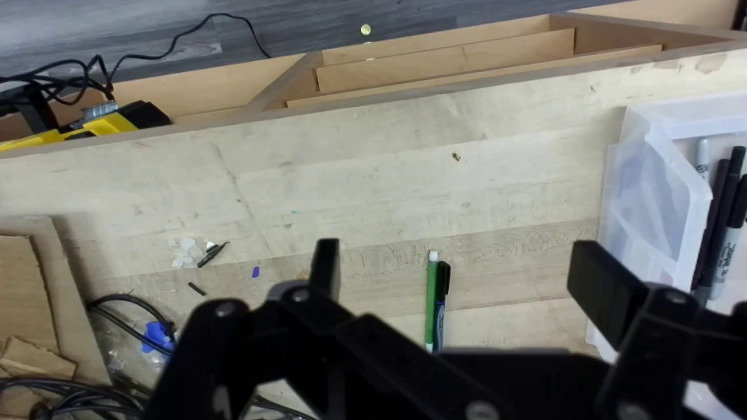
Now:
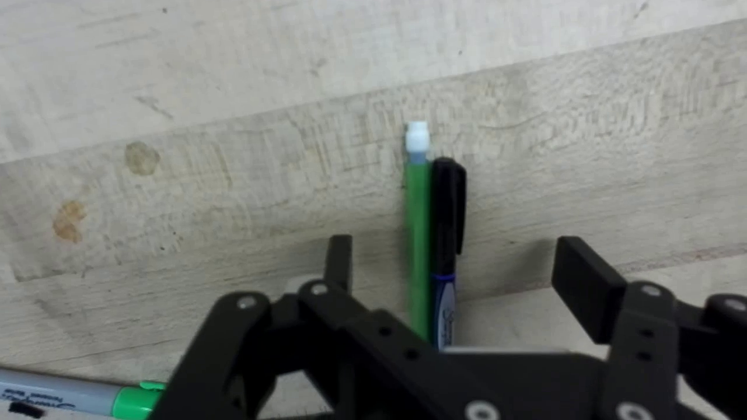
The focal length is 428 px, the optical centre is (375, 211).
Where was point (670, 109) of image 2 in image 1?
[524, 249]
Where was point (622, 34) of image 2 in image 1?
[506, 226]
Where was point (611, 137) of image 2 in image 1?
[504, 257]
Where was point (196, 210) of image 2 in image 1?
[349, 274]
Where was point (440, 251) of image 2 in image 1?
[439, 293]
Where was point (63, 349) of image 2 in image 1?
hidden
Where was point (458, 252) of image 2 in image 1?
[446, 293]
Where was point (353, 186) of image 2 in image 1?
[409, 268]
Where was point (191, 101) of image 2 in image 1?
[355, 240]
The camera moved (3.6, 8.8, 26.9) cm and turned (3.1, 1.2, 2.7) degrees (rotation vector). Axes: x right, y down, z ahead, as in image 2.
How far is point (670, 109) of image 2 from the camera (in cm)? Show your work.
In image 1: (524, 249)
Lens distortion: small
With the camera's turn undone = (524, 249) rotated by (-3.1, -1.2, -2.7) degrees = (517, 265)
Shift in y = 265 − 109 = 156 px
Pixels from centre = 265 − 211 = 54 px
Depth = (focal length × move down − pixels from centre × move ahead) ÷ shift = (428 × 8.8 − 54 × 26.9) ÷ 156 = (3766.4 − 1452.6) ÷ 156 = 2313.8 ÷ 156 = 14.8 cm
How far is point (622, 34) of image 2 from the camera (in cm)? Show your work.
In image 1: (506, 226)
Lens distortion: small
With the camera's turn undone = (506, 226) rotated by (-3.1, -1.2, -2.7) degrees = (498, 243)
Shift in y = 243 − 34 = 209 px
Pixels from centre = 243 − 211 = 32 px
Depth = (focal length × move down − pixels from centre × move ahead) ÷ shift = (428 × 8.8 − 32 × 26.9) ÷ 209 = (3766.4 − 860.8) ÷ 209 = 2905.6 ÷ 209 = 13.9 cm
